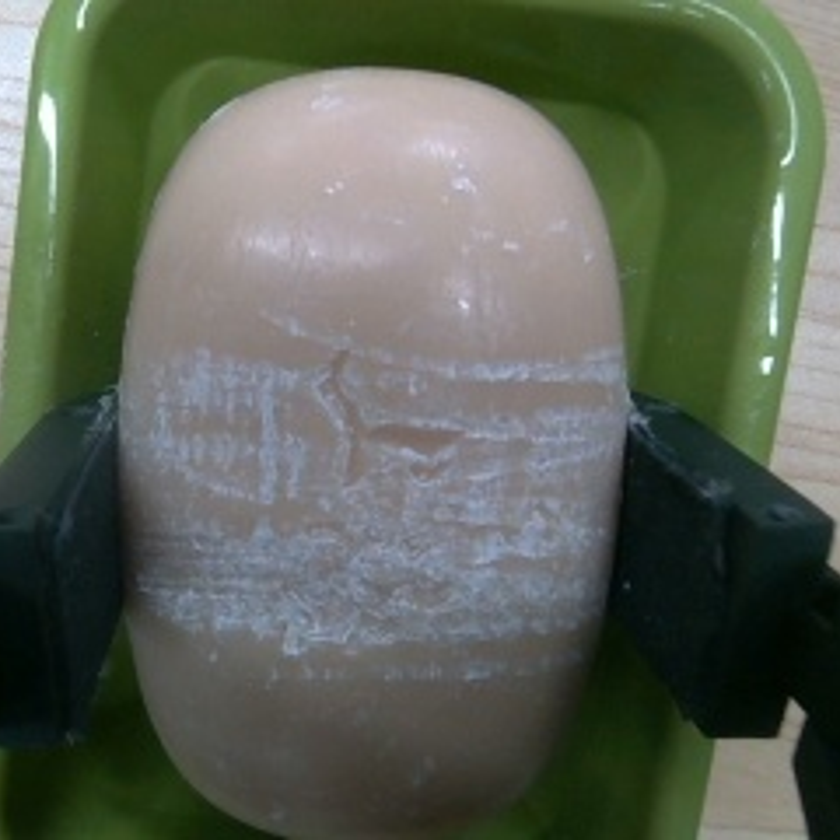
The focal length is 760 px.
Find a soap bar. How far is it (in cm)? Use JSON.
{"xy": [372, 393], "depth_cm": 7.0}
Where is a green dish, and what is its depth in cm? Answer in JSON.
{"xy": [666, 78], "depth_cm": 10.1}
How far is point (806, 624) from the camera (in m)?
0.070
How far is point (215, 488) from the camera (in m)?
0.075
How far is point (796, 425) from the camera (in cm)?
12.5
